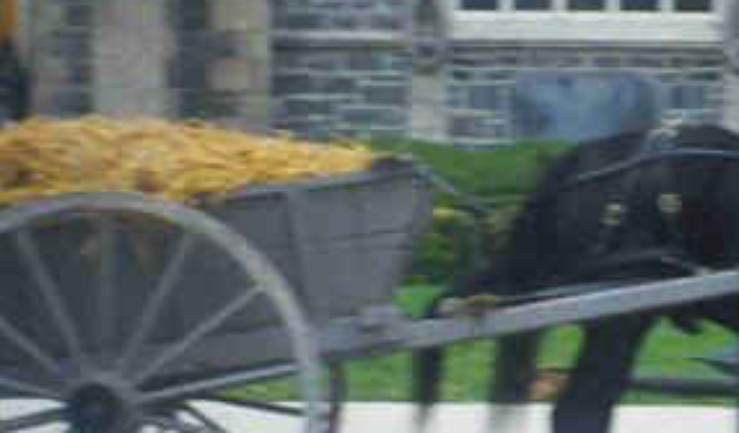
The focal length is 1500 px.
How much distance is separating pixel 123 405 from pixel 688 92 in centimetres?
1183

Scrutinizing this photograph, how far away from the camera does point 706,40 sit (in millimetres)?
15889

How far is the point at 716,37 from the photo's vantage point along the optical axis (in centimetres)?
1588

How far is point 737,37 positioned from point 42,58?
7.25m

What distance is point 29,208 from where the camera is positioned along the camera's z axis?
500 cm

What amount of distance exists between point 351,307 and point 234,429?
3524mm

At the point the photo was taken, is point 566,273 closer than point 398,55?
Yes

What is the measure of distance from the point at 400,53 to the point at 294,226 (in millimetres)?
11349

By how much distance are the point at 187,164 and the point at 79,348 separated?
71 cm

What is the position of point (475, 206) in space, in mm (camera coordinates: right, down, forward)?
(396, -39, 5581)

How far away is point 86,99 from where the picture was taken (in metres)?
15.9

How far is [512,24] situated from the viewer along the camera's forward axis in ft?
53.2

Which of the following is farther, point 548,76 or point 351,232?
point 548,76

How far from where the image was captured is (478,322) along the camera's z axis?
17.4ft

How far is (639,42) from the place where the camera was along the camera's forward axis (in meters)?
16.0

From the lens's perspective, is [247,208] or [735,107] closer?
[247,208]

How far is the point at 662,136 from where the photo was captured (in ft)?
18.1

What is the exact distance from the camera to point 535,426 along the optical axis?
29.0 ft

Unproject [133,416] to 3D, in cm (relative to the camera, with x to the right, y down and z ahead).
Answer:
(-77, 66, 507)

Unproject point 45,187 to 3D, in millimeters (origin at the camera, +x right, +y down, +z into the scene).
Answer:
(-1083, -96, 5196)

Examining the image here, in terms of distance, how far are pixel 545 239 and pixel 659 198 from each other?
472 millimetres
